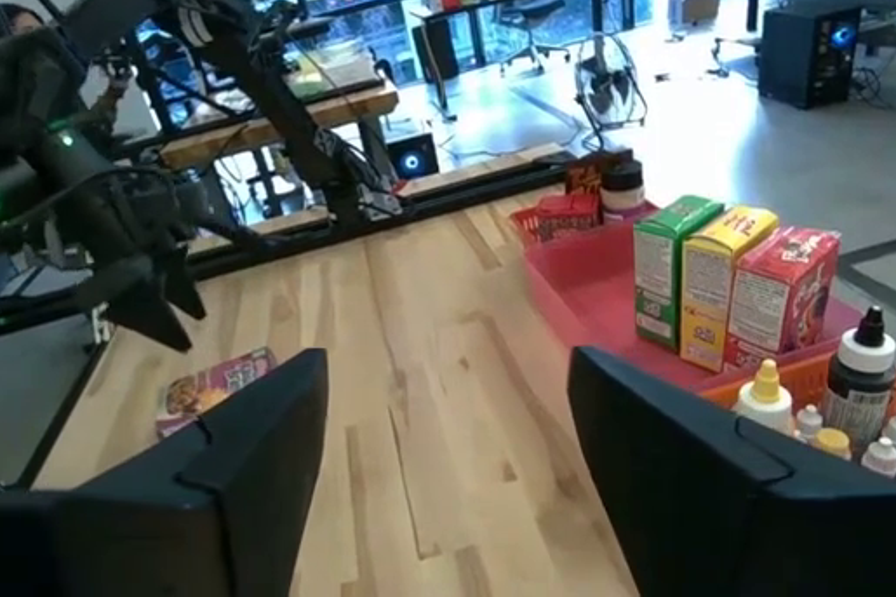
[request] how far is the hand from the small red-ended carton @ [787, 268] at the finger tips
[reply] About 380 millimeters.
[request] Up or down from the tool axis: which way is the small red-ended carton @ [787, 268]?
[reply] Down.
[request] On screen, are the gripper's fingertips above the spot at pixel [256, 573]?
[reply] Yes.
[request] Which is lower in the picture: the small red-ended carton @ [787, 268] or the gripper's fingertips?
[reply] The gripper's fingertips.
